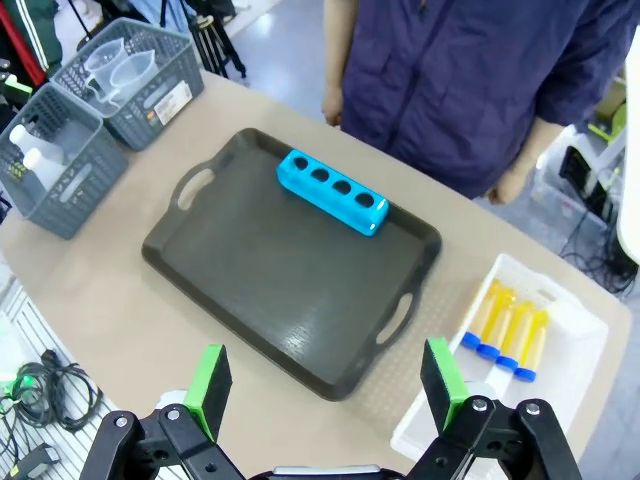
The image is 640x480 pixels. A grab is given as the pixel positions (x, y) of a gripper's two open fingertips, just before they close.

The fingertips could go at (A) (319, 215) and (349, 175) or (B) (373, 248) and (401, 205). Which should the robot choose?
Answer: A

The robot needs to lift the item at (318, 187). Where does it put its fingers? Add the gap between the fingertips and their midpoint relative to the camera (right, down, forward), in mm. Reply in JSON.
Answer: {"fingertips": [[309, 209], [356, 178]], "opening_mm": 88, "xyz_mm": [19, -79, 538]}

